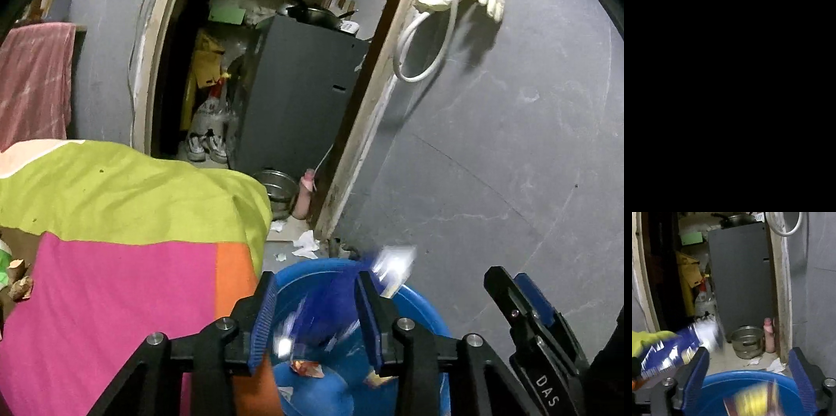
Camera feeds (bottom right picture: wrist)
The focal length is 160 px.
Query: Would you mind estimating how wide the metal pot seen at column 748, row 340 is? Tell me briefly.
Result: 211 millimetres wide.
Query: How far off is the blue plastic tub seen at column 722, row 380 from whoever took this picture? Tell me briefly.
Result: 324 millimetres, roughly.
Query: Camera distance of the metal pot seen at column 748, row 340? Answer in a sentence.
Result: It's roughly 1043 millimetres from the lens.
